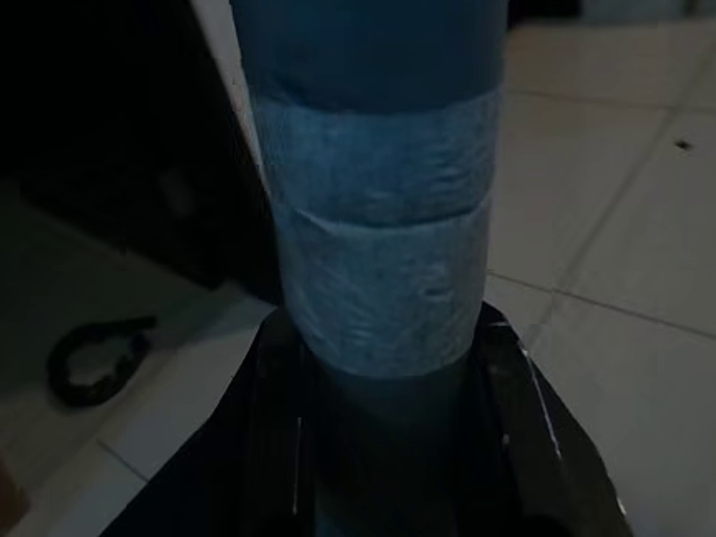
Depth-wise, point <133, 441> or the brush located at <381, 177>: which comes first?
The brush located at <381, 177>.
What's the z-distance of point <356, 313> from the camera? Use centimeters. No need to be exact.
About 7 centimeters.
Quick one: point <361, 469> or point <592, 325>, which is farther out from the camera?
Point <592, 325>.
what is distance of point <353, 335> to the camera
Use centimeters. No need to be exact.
About 7 centimeters.
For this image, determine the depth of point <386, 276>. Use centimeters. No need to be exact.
About 7 centimeters.
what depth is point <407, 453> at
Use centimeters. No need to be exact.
About 8 centimeters.
